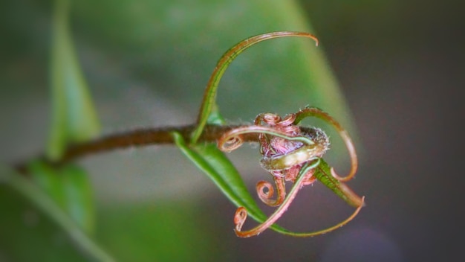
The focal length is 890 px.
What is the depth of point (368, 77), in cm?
22.7
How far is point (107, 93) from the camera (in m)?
0.218
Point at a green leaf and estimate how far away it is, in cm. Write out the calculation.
Position in the image: (223, 176)
Opposite edges: (174, 132), (284, 232)
Size in pixels = sqrt((284 - 174)^2 + (232 - 132)^2) = 149 px
Real size ≈ 2.2 cm
Distance from the camera = focal length * real size / size in pixels = 890 * 2.2 / 149 = 13.1 cm
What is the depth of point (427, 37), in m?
0.241
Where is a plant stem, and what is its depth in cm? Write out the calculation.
Position in the image: (139, 142)
Opposite edges: (14, 164), (301, 126)
Size in pixels = sqrt((301 - 14)^2 + (164 - 126)^2) = 290 px
Real size ≈ 4.9 cm
Distance from the camera = focal length * real size / size in pixels = 890 * 4.9 / 290 = 15.0 cm
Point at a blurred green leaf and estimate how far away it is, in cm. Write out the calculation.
Position in the image: (67, 190)
Opposite edges: (38, 161), (94, 222)
Size in pixels = sqrt((94 - 38)^2 + (222 - 161)^2) = 83 px
Real size ≈ 1.7 cm
Distance from the camera = focal length * real size / size in pixels = 890 * 1.7 / 83 = 18.2 cm
